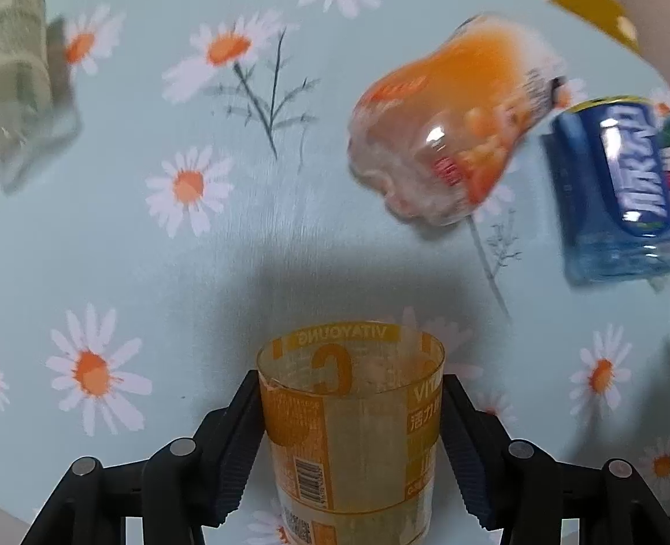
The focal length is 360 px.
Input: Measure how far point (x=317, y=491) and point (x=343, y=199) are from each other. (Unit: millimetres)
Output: 115 millimetres
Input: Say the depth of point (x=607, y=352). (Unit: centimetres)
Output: 17.3 centimetres
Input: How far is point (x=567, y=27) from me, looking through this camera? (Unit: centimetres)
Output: 17.5 centimetres
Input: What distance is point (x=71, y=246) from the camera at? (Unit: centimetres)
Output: 13.8 centimetres
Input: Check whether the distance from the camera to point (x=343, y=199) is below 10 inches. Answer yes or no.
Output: yes
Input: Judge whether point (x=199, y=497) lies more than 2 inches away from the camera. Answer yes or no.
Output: yes
